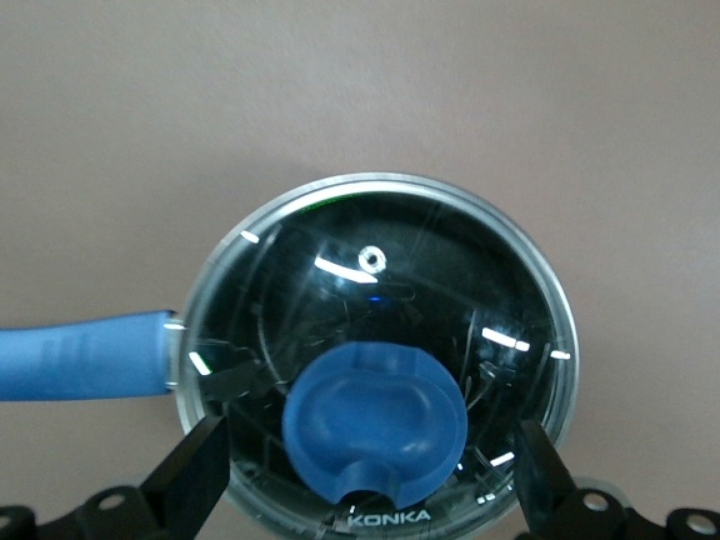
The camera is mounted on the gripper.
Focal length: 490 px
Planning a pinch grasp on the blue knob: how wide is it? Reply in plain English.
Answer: It's about 2.5 inches across.
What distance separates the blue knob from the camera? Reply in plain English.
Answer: Estimated at 6.4 inches.
